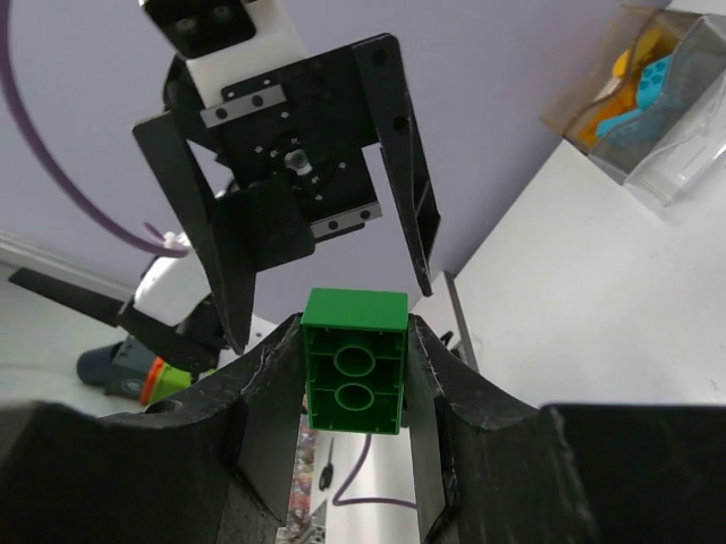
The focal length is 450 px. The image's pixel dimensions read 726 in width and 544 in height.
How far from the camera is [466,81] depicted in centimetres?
66.2

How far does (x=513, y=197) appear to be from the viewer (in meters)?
0.773

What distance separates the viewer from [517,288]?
63.3 cm

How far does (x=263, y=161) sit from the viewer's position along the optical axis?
249 millimetres

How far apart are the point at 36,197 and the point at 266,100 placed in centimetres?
73.4

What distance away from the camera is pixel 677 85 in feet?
1.520

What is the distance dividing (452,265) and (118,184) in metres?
0.601

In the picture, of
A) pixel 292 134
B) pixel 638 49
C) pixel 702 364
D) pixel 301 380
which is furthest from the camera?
pixel 638 49

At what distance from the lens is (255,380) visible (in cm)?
8.9

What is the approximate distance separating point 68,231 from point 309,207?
725 millimetres

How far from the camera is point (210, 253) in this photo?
0.208 m

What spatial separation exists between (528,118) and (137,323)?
61.9 cm

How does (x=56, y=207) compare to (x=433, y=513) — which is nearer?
(x=433, y=513)

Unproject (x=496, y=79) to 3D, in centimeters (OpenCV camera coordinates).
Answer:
(18.6, -28.4, 66.1)

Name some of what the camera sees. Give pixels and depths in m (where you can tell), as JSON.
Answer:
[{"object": "green lego brick", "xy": [354, 360], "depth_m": 0.144}, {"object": "clear container", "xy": [686, 147]}, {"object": "brown-tinted container", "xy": [635, 85], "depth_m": 0.535}]

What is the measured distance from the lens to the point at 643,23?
538mm

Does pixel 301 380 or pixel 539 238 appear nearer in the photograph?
pixel 301 380

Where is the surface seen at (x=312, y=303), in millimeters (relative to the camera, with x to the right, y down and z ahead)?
(-19, 11, 140)
